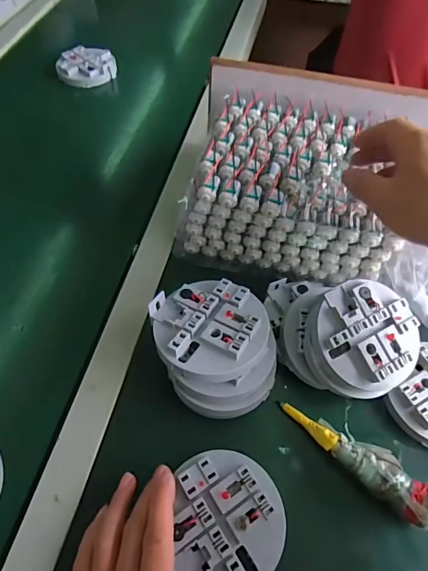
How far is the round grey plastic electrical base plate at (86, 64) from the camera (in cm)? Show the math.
Edge pixels: (55, 67), (117, 67)
Physical size ~ 11.2 cm
Size in the image = 117 - 55 = 62 px
Focal length ~ 380 px
Distance from the camera = focal length * physical size / size in the image = 380 * 11.2 / 62 = 68.6 cm
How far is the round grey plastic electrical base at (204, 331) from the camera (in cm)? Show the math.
Edge pixels: (152, 332), (272, 332)
Physical size ~ 10.8 cm
Size in the image = 272 - 152 = 120 px
Distance from the camera = focal length * physical size / size in the image = 380 * 10.8 / 120 = 34.2 cm
